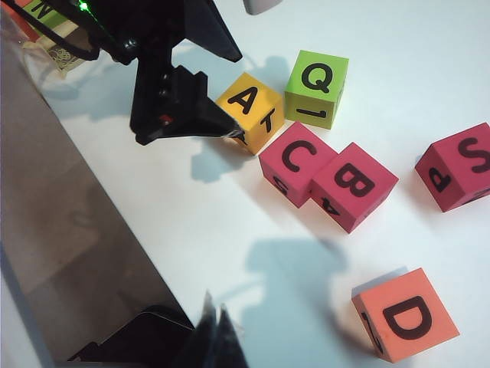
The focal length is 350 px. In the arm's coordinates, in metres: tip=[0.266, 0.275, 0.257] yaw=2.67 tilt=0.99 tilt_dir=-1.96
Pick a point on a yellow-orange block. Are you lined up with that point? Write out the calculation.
Yellow-orange block: at (253, 103)
Where the gripper would land, going straight down: (275, 336)
Gap right in the picture ≈ -0.016 m
Gap up in the picture ≈ 0.206 m
Picture right, in the arm's axes = (cos(yaw), sin(yaw)) = (cos(2.67), sin(2.67)) = (-0.891, 0.454)
Picture up, in the arm's axes = (-sin(yaw), cos(yaw)) = (-0.454, -0.891)
Move = gap right × picture right + gap up × picture up = -0.016 × (-0.891, 0.454) + 0.206 × (-0.454, -0.891) = (-0.079, -0.191) m
Goal = tip + move = (0.266, 0.275) + (-0.079, -0.191) = (0.187, 0.084) m
Distance to move = √((-0.079)² + (-0.191)²) = 0.207 m
Lined up (within 0.02 m)? 0.207 ≥ 0.02, so no
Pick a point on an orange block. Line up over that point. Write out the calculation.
Orange block: at (402, 312)
Where the gripper would land, going straight down: (275, 336)
Gap right in the picture ≈ 0.096 m
Gap up in the picture ≈ 0.017 m
Picture right, in the arm's axes = (cos(yaw), sin(yaw)) = (cos(2.67), sin(2.67)) = (-0.891, 0.454)
Picture up, in the arm's axes = (-sin(yaw), cos(yaw)) = (-0.454, -0.891)
Move = gap right × picture right + gap up × picture up = 0.096 × (-0.891, 0.454) + 0.017 × (-0.454, -0.891) = (-0.093, 0.028) m
Goal = tip + move = (0.266, 0.275) + (-0.093, 0.028) = (0.173, 0.303) m
Distance to move = √((-0.093)² + 0.028²) = 0.097 m
Already lined up (within 0.02 m)? 0.097 ≥ 0.02, so no
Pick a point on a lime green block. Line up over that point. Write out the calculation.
Lime green block: at (317, 80)
Where the gripper would land, going straight down: (275, 336)
Gap right in the picture ≈ 0.048 m
Gap up in the picture ≈ 0.228 m
Picture right, in the arm's axes = (cos(yaw), sin(yaw)) = (cos(2.67), sin(2.67)) = (-0.891, 0.454)
Picture up, in the arm's axes = (-sin(yaw), cos(yaw)) = (-0.454, -0.891)
Move = gap right × picture right + gap up × picture up = 0.048 × (-0.891, 0.454) + 0.228 × (-0.454, -0.891) = (-0.146, -0.181) m
Goal = tip + move = (0.266, 0.275) + (-0.146, -0.181) = (0.120, 0.094) m
Distance to move = √((-0.146)² + (-0.181)²) = 0.233 m
Already lined up (within 0.02 m)? 0.233 ≥ 0.02, so no
